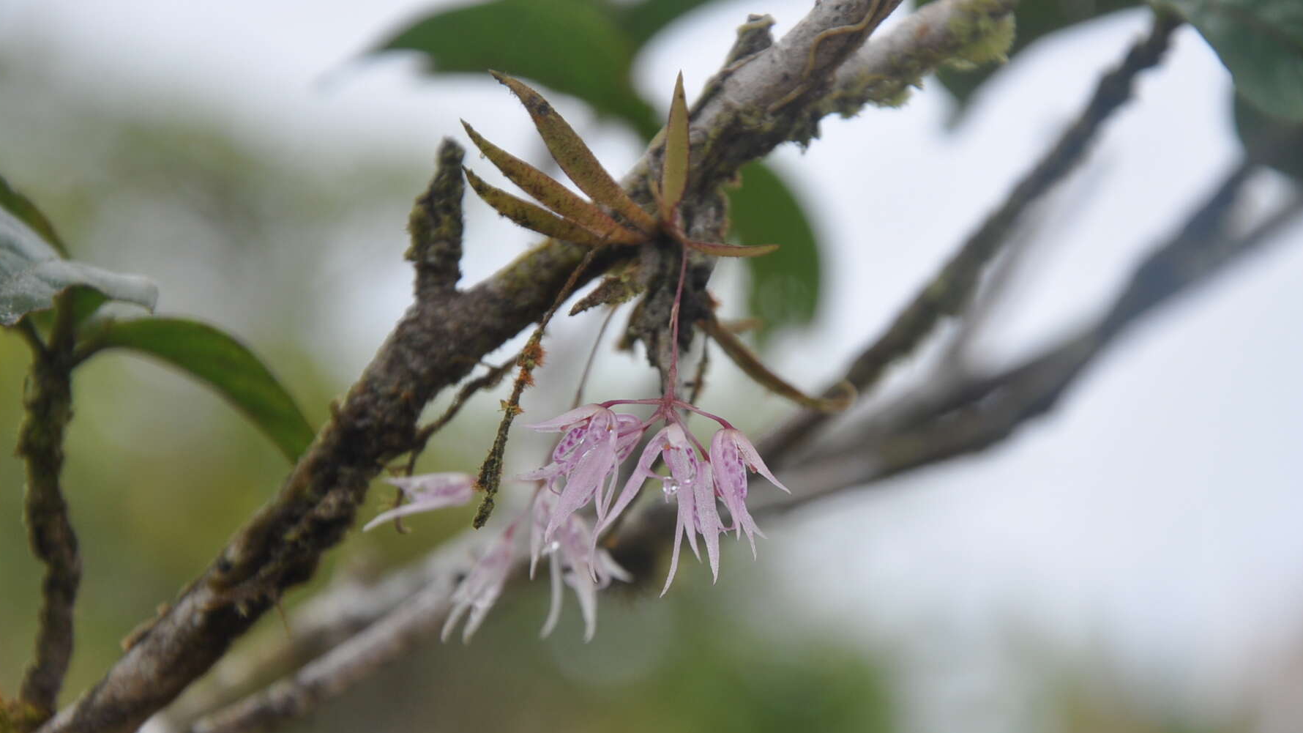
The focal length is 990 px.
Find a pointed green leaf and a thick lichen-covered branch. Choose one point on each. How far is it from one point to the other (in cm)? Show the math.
Pointed green leaf: pixel (536, 48), depth ≈ 17.5 cm
Thick lichen-covered branch: pixel (984, 239), depth ≈ 15.1 cm
Offset in the image plane ≈ 8.3 cm
Depth offset = 17.5 - 15.1 = 2.4 cm
Total distance = √(offset in the image plane² + depth offset²) = √(8.3² + 2.4²) = 8.6 cm
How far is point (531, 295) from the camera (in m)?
0.102
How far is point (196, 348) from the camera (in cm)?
12.2
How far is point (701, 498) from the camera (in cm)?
10.2
